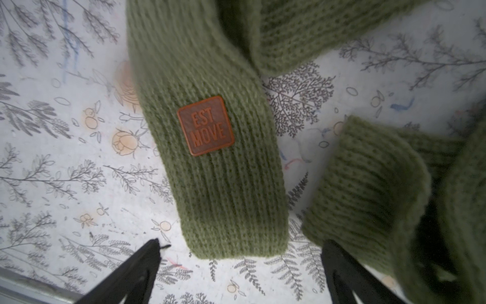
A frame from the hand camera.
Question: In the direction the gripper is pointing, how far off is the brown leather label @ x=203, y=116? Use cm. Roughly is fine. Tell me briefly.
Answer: 4 cm forward.

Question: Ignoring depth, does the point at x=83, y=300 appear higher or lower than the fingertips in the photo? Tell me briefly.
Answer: The point at x=83, y=300 is lower in the photo.

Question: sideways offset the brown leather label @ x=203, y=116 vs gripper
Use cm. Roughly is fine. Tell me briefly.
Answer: Probably 2 cm to the left.

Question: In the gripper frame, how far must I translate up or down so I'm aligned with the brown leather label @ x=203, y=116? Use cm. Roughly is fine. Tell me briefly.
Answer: Target offset 6 cm up.

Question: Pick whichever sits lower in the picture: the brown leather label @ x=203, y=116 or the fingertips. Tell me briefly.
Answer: The fingertips are lower in the picture.

